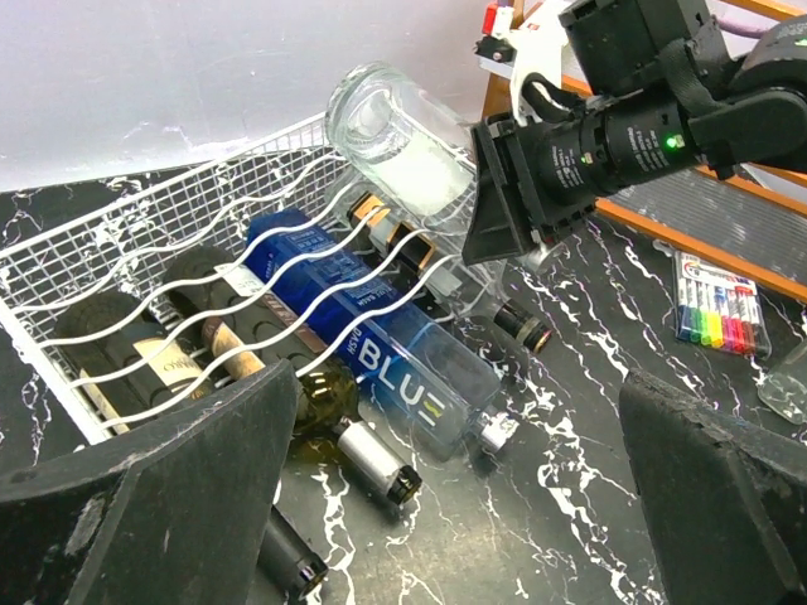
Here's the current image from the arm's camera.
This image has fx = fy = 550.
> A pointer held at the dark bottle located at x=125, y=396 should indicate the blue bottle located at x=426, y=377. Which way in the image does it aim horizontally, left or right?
Right
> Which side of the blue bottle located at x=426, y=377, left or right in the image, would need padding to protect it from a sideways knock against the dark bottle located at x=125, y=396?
Left
